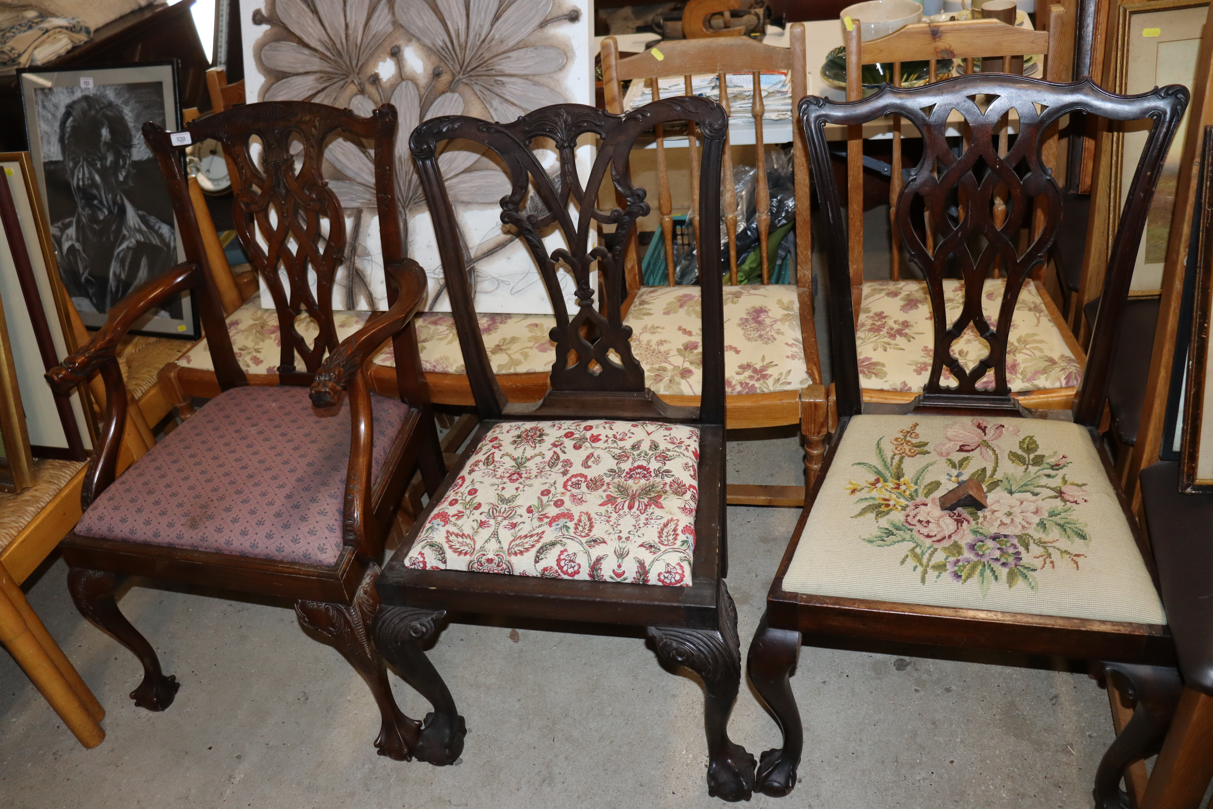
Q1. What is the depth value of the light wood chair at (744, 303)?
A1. That's 202.9 centimeters.

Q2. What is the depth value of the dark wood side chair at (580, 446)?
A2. That's 171.1 centimeters.

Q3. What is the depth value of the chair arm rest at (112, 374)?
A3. That's 180.3 centimeters.

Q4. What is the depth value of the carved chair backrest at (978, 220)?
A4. That's 162.2 centimeters.

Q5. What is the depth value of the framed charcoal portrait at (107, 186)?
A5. That's 235.0 centimeters.

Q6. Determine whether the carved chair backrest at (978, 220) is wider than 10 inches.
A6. Yes.

